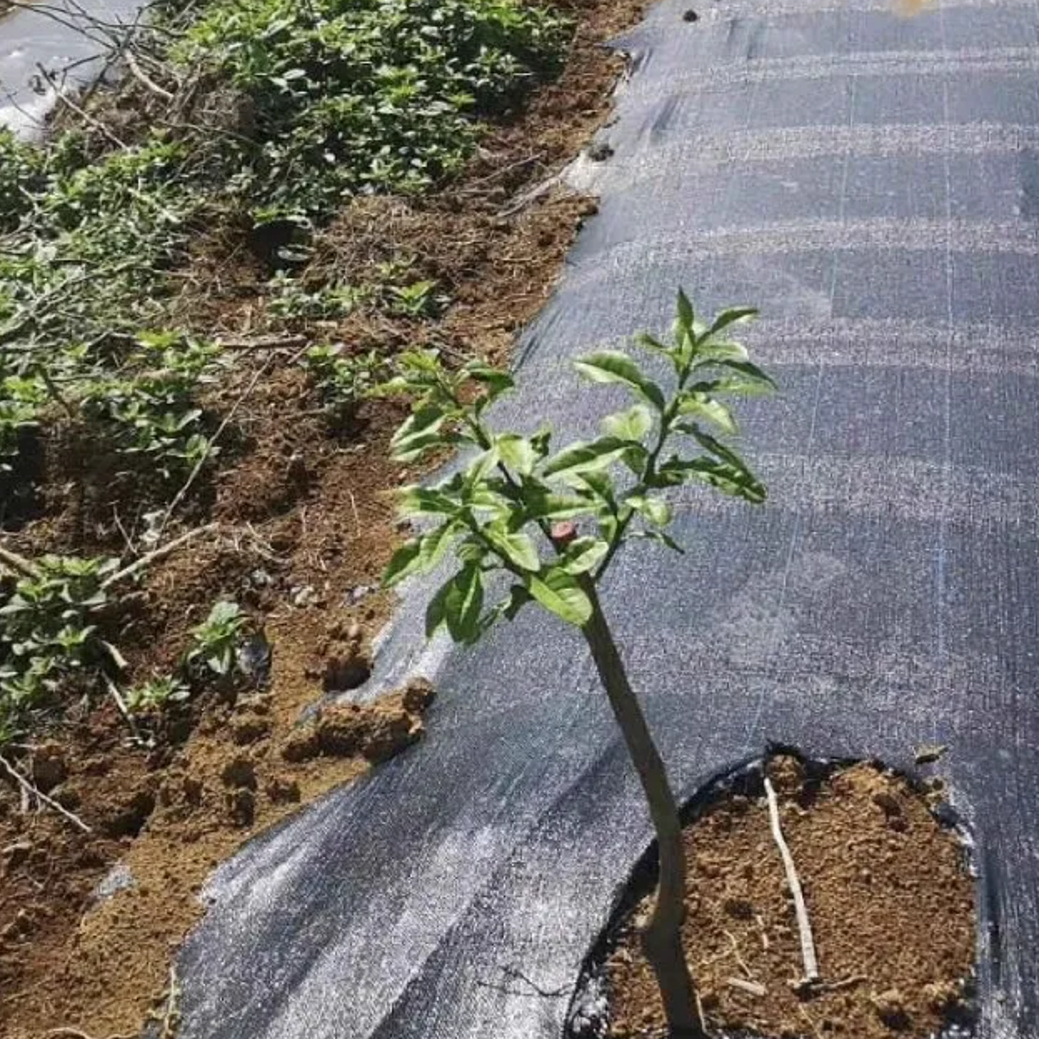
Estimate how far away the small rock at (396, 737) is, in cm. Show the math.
Opposite edges: (365, 737), (420, 737)
Real size: about 12.1 cm
Size in pixels = 420 - 365 = 55 px
Focal length: about 1150 px
Distance = focal length * real size / size in pixels = 1150 * 12.1 / 55 = 253.0 cm
